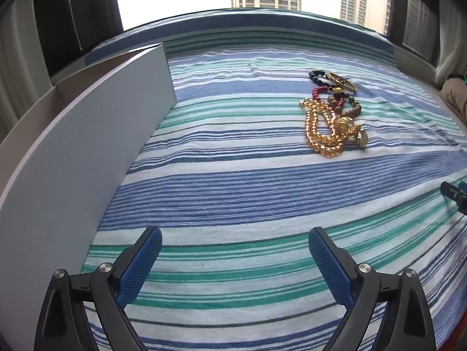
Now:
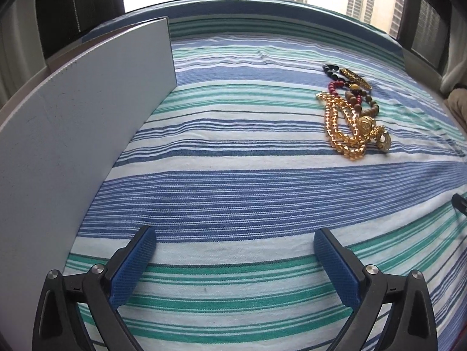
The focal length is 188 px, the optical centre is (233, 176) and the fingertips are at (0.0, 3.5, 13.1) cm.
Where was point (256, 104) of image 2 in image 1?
[244, 115]
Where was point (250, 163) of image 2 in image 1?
[238, 165]
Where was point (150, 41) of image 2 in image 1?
[150, 68]
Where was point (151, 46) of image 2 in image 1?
[151, 73]
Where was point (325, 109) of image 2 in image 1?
[306, 115]
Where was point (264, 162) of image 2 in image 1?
[249, 164]
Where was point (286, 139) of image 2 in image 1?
[269, 144]
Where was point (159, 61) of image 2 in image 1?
[159, 83]
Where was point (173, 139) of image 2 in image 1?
[175, 149]
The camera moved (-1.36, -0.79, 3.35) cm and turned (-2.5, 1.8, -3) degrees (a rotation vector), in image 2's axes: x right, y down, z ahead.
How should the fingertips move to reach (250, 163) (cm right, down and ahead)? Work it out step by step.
Match in image 1: (238, 165)
Lens distortion: small
Corrected for the turn = (238, 165) rotated by (2.5, -1.8, 3) degrees = (233, 157)
Shift in x = 233 - 250 = -17 px
Pixels from centre = 233 - 233 = 0 px
Depth = (focal length · move right - pixels from centre · move ahead) / shift = (188 · (-1.36) - 0 · 3.35) / (-17) = (-255.68 - 0) / (-17) = -255.68 / (-17) = 15.0 cm
Right of the camera = (x - centre x) · depth / focal length = (250 - 233) · 15.0 / 188 = 1.4 cm
Down from the camera = (y - centre y) · depth / focal length = (163 - 176) · 15.0 / 188 = -1.0 cm
Offset = (right, down, depth) - fingertips = (1.4, -1.0, 15.0) - (0.0, 3.5, 13.1) = (1.4, -4.5, 1.9) cm
Is that point where the fingertips would close? no
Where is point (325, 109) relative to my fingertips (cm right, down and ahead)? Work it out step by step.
Match in image 1: (306, 115)
Lens distortion: too large to triangulate
Depth ≈ 19.1 cm
Right of the camera ≈ 10.7 cm
Down from the camera ≈ -7.7 cm
Offset = (right, down, depth) - fingertips = (10.7, -7.7, 19.1) - (0.0, 3.5, 13.1) = (10.7, -11.2, 6.0) cm
Is that point where the fingertips would close? no
